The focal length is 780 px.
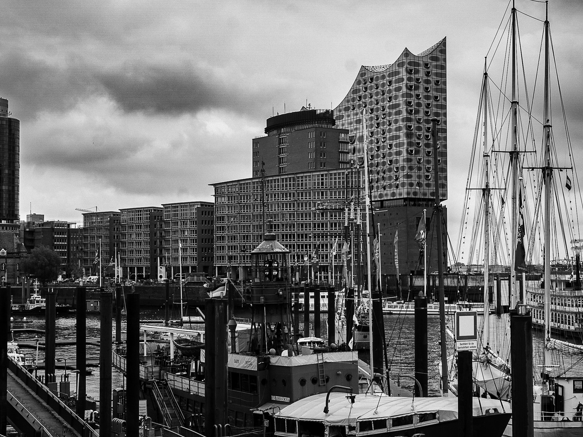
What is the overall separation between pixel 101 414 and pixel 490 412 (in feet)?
48.5

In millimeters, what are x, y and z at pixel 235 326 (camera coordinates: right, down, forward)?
(-3191, 6164, 44351)

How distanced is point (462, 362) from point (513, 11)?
92.9 feet

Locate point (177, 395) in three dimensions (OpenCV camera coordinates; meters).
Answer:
(-6.75, 10.51, 45.94)

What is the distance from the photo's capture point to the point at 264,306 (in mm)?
40619

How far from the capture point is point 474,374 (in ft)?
155

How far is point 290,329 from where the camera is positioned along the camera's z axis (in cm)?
4023

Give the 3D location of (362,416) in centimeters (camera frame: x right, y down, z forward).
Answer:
(278, 780, 3048)

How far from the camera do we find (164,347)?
65.3 meters

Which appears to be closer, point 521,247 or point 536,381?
point 536,381

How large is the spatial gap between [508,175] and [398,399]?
92.3ft

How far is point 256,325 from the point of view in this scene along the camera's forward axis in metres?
40.6

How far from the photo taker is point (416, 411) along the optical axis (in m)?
29.6

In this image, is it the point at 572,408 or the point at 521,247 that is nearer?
the point at 572,408

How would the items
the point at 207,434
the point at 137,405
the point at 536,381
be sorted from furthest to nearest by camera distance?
1. the point at 536,381
2. the point at 207,434
3. the point at 137,405

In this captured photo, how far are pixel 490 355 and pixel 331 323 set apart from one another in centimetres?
1670

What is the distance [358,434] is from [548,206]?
23402mm

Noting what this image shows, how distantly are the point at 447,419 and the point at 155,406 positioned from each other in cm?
2376

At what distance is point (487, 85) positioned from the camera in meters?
53.4

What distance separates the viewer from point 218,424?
115 ft

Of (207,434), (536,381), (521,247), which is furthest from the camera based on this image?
(521,247)

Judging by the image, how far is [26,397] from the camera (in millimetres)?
42170
